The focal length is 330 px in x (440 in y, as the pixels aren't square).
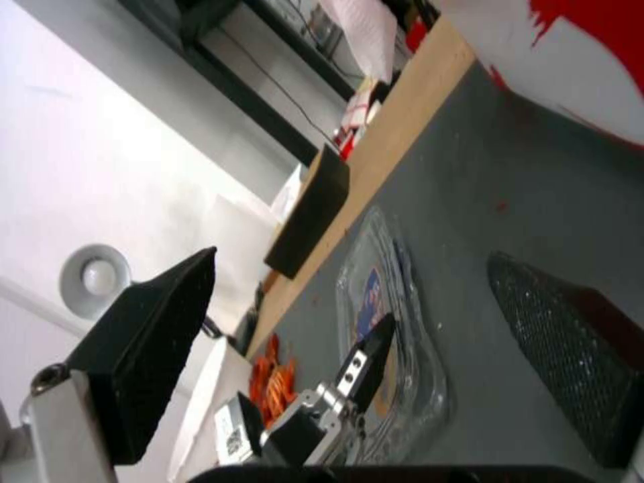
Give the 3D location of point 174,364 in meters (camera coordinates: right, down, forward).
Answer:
(-0.041, 0.025, 0.090)

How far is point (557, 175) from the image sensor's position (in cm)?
24.2

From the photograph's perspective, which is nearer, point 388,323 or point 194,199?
point 388,323

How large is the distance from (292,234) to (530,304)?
62.1cm

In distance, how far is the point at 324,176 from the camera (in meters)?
0.639

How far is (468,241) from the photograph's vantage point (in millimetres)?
298

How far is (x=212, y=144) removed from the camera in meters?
0.857

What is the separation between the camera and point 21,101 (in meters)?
0.808

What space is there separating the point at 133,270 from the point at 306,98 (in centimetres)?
75.3

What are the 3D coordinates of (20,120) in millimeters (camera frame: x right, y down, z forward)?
(-777, -237, 832)

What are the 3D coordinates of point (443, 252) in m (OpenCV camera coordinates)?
(0.122, 0.008, 0.325)

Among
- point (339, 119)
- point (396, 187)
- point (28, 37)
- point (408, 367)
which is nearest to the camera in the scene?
point (408, 367)

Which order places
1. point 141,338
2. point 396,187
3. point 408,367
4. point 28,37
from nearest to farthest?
point 141,338
point 408,367
point 396,187
point 28,37

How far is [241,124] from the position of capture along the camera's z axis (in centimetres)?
95.9

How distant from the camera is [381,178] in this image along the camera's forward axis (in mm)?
543

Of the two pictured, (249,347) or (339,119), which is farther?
(339,119)

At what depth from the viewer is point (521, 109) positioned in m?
0.306

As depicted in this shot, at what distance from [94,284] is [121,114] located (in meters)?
0.322

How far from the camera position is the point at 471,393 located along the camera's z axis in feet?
0.764

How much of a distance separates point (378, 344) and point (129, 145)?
828mm

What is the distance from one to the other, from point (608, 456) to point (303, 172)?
2.153 feet

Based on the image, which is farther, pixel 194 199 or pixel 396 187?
pixel 194 199

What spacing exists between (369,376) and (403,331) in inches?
4.12
